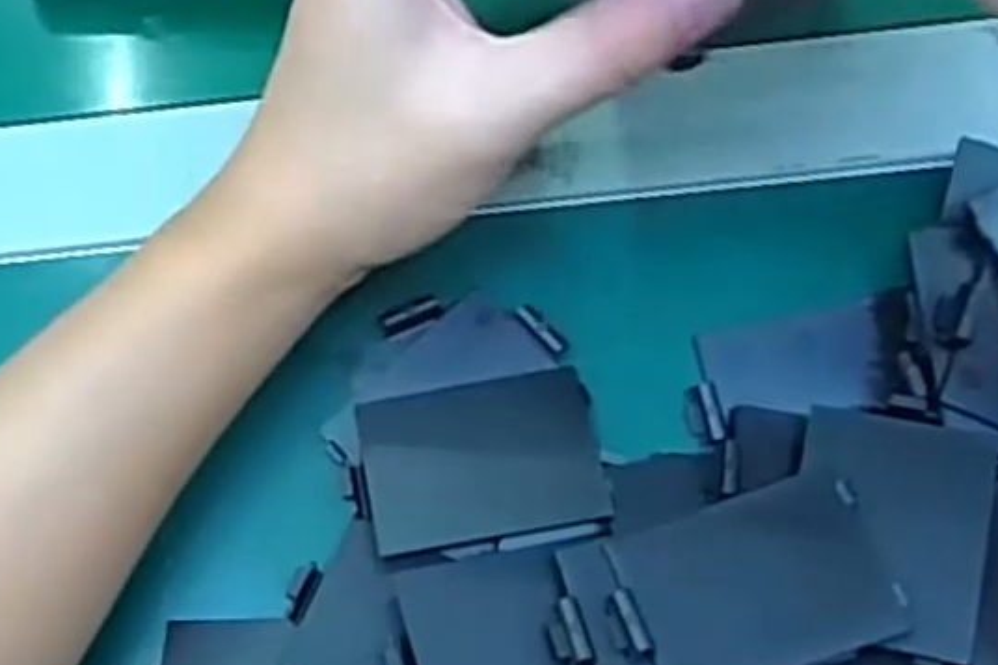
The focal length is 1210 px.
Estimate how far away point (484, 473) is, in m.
0.318
